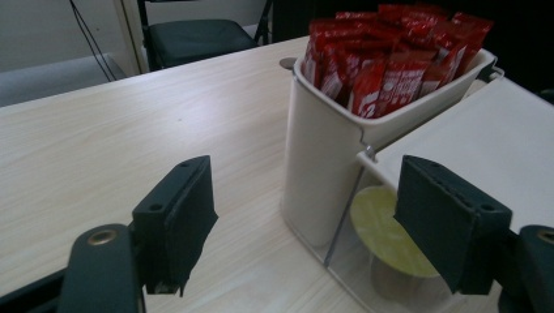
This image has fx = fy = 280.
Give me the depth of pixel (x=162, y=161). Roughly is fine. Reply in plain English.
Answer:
Roughly 289 mm from the viewpoint.
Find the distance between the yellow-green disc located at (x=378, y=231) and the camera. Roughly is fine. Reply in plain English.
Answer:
It's 154 mm away.
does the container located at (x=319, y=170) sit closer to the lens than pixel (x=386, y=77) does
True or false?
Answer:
False.
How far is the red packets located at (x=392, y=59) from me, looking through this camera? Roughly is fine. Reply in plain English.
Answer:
Looks like 141 mm.
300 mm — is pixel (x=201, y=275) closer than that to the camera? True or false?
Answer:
True.
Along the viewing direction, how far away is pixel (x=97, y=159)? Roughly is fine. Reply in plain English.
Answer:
282 mm from the camera.
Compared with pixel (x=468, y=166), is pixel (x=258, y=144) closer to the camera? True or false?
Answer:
False.
